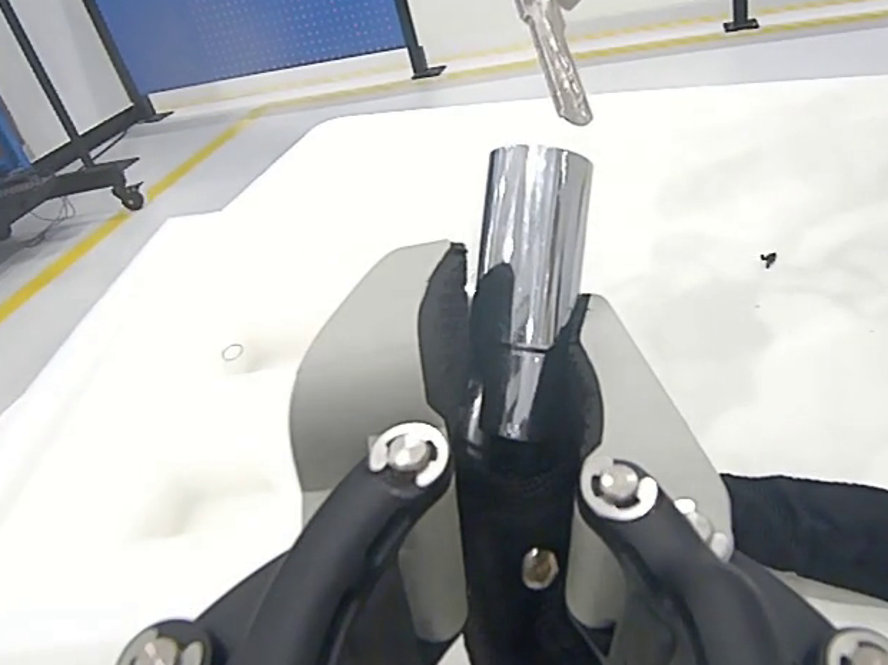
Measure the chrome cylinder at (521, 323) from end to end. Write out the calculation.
Actual size ≈ 5.0 cm
Opposite edges: (508, 439), (543, 148)
Size in the image = √((543 − 508)² + (439 − 148)²) = 293 px
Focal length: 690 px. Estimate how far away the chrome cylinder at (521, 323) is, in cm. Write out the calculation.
Depth = focal length × actual size / size in the image = 690 × 5.0 / 293 = 11.8 cm
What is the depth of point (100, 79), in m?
3.326
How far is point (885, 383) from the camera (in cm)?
29.4
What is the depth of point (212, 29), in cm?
323.0
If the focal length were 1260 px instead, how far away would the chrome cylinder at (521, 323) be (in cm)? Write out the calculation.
Depth = focal length × actual size / size in the image = 1260 × 5.0 / 293 = 21.5 cm
